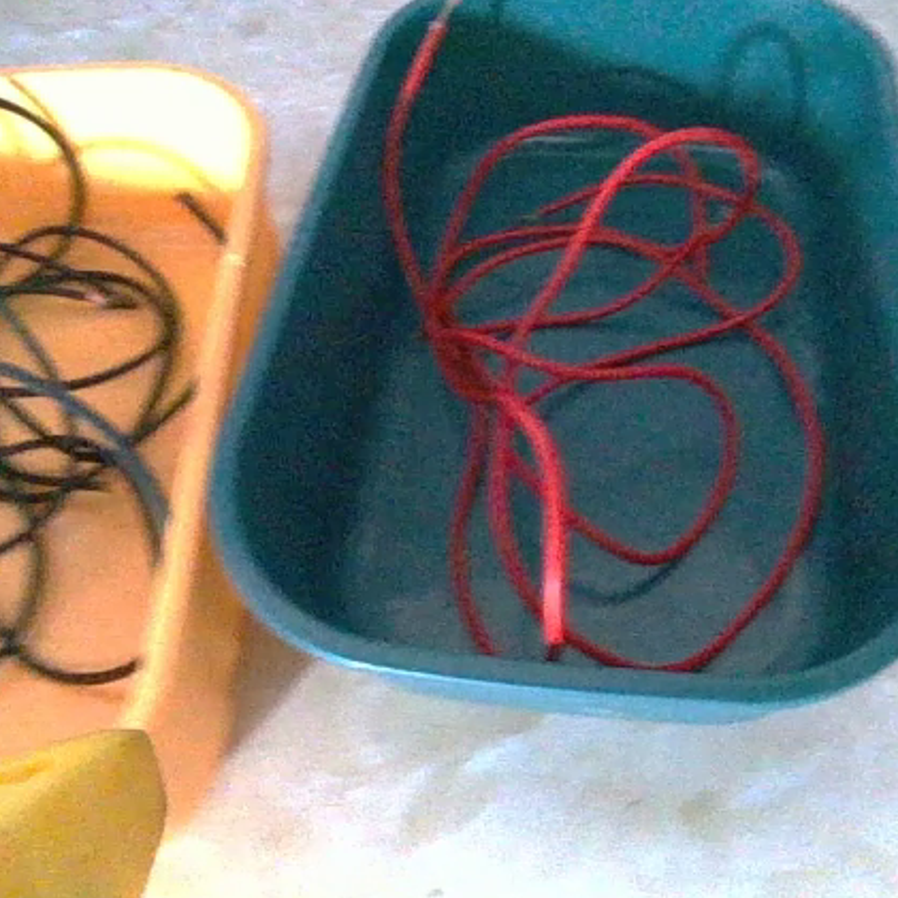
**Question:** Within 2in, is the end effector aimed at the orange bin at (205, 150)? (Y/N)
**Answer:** N.

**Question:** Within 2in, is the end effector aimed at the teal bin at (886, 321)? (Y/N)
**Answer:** N.

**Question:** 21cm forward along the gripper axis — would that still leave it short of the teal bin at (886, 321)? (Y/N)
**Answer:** N.

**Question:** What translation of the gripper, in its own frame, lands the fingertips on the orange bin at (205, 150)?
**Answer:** Left 4.7in, up 1.7in, forward 8.9in.

